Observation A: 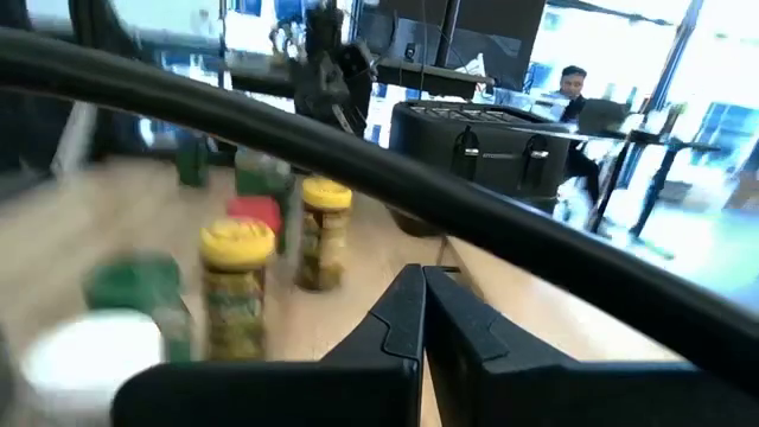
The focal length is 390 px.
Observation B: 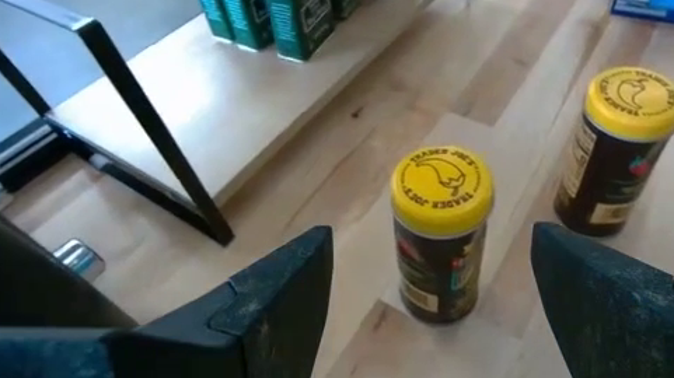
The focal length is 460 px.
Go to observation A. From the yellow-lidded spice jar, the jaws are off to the right as seen in the photo.
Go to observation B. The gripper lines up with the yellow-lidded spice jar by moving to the right.
